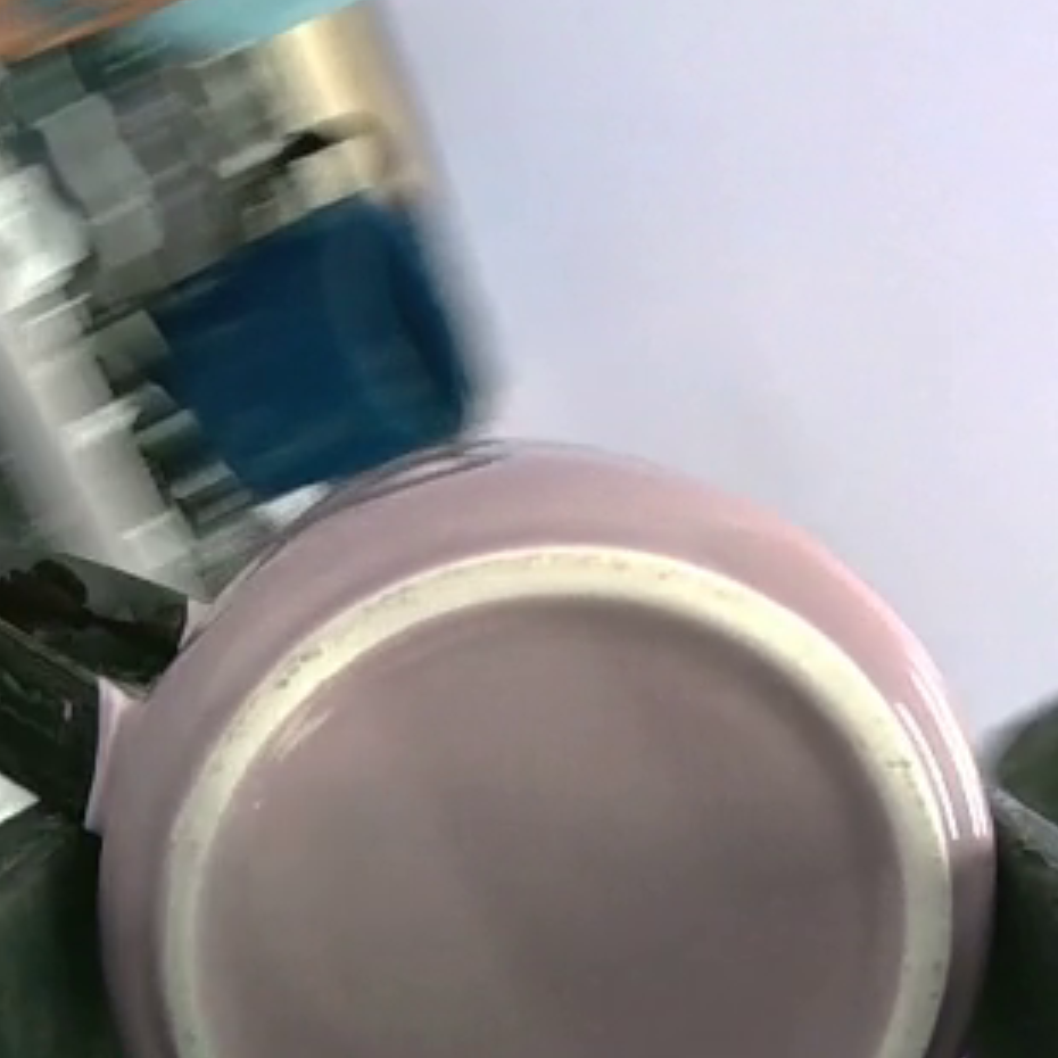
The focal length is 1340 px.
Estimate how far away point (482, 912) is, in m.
0.115
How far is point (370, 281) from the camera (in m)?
0.466
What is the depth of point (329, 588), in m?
0.110
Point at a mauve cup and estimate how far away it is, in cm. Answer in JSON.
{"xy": [540, 820], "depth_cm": 11.4}
